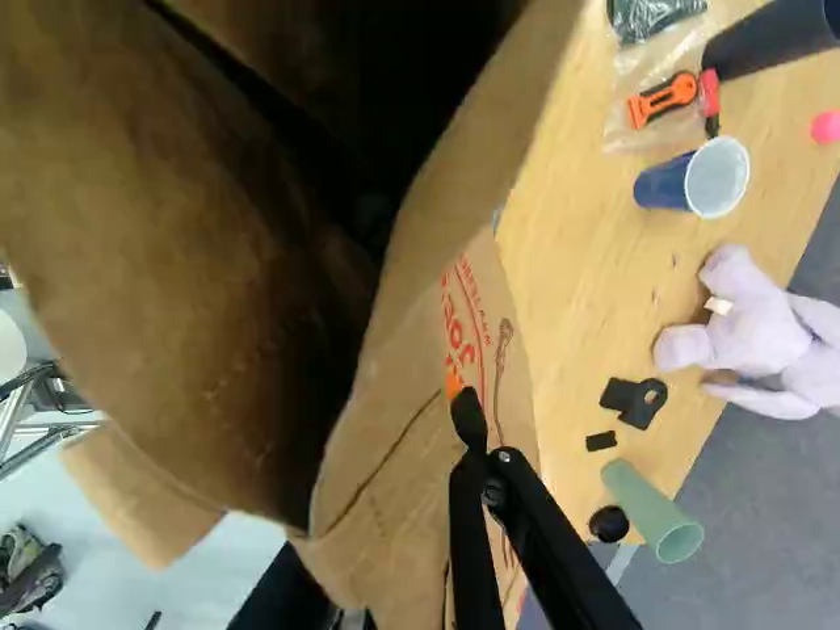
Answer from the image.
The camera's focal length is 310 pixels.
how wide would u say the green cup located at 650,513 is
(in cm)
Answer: 7.7 cm
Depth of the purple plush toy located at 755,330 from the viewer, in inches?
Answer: 18.0 in
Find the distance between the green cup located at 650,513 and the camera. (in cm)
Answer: 53.0 cm
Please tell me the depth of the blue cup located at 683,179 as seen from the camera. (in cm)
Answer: 39.2 cm
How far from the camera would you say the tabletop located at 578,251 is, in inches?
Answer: 20.1 in
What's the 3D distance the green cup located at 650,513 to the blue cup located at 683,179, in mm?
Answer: 530 mm
